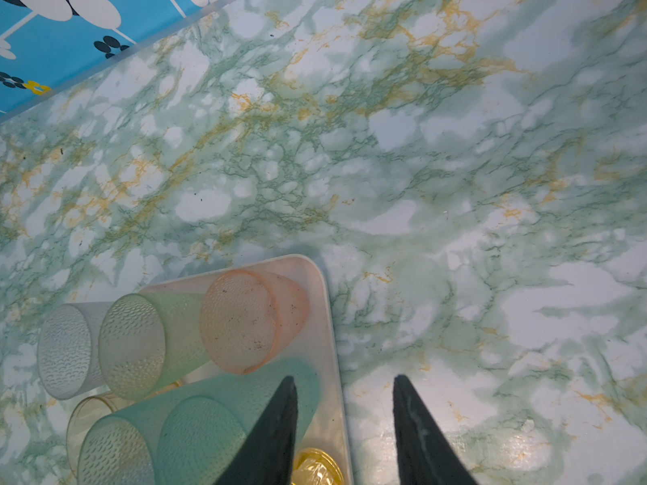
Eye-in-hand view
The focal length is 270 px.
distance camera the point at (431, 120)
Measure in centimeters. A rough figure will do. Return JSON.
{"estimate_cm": 25}
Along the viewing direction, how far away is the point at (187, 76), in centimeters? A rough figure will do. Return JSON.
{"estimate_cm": 38}
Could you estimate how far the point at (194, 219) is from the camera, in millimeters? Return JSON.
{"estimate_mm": 353}
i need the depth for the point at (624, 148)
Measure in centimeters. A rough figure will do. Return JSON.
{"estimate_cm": 19}
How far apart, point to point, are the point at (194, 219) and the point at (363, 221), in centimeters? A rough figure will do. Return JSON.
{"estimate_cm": 22}
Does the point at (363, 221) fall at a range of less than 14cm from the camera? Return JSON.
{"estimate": false}
